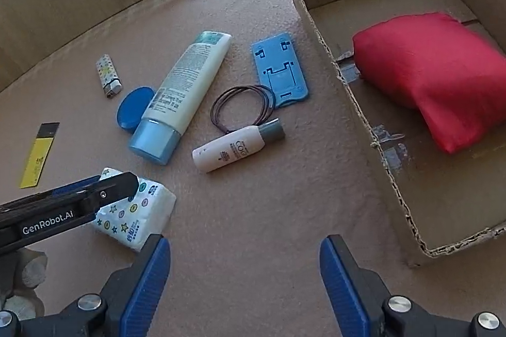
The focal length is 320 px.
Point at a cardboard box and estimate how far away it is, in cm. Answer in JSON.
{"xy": [446, 204], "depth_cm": 17.3}
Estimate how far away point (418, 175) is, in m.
0.188
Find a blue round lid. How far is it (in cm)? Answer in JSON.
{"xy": [131, 109], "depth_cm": 30.5}
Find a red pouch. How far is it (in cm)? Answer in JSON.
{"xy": [435, 67], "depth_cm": 15.7}
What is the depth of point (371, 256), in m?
0.183
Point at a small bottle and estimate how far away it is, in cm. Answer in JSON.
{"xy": [234, 146], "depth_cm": 23.4}
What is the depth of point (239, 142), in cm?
23.3
